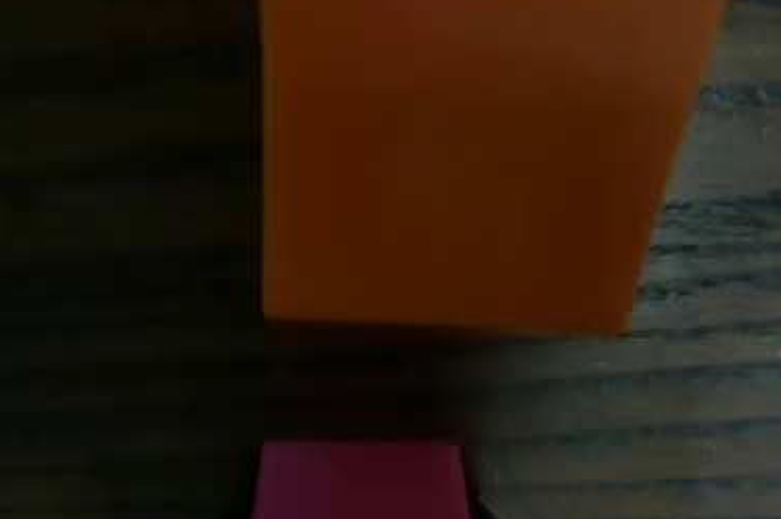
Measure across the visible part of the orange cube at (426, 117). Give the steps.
Actual size ≈ 2.5 cm
Edge pixels: (264, 112), (682, 127)
Size in pixels = √((682 − 264)² + (127 − 112)²) = 418 px
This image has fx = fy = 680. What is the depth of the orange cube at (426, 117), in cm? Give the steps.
Depth = focal length × actual size ÷ size in pixels = 680 × 2.5 ÷ 418 = 4.1 cm
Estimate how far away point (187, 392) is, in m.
0.085
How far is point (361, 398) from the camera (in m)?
0.086
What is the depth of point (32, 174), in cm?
7.0
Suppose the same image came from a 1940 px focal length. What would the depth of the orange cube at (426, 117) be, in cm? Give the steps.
Depth = focal length × actual size ÷ size in pixels = 1940 × 2.5 ÷ 418 = 11.6 cm
